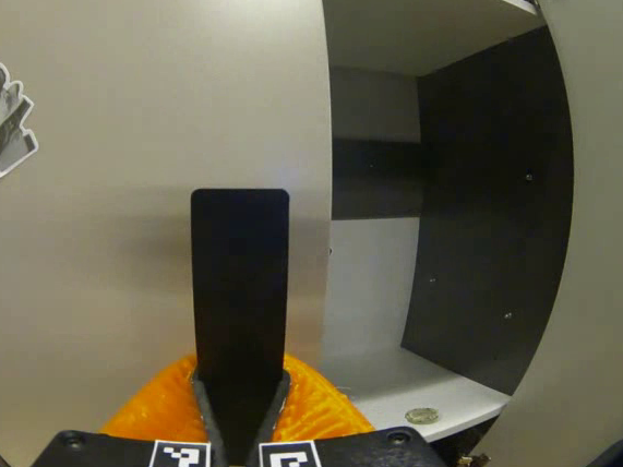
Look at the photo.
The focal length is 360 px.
Question: Distance of the floor board at pixel (410,391) from the lens?
Options: 0.67 m | 0.37 m
Answer: 0.37 m

Question: What's the camera's distance to the shelf at pixel (410,3)?
Options: 0.22 m | 0.45 m
Answer: 0.22 m

Question: is the spot at pixel (106,56) nearer to camera compared to the spot at pixel (476,324)
Options: No | Yes
Answer: Yes

Question: Depth to the spot at pixel (258,3), please.
Options: 0.13 m | 0.06 m | 0.03 m | 0.01 m
Answer: 0.13 m

Question: Where along the depth axis is the spot at pixel (127,130), counting from the camera?
Options: 0.12 m | 0.06 m | 0.08 m | 0.19 m
Answer: 0.12 m

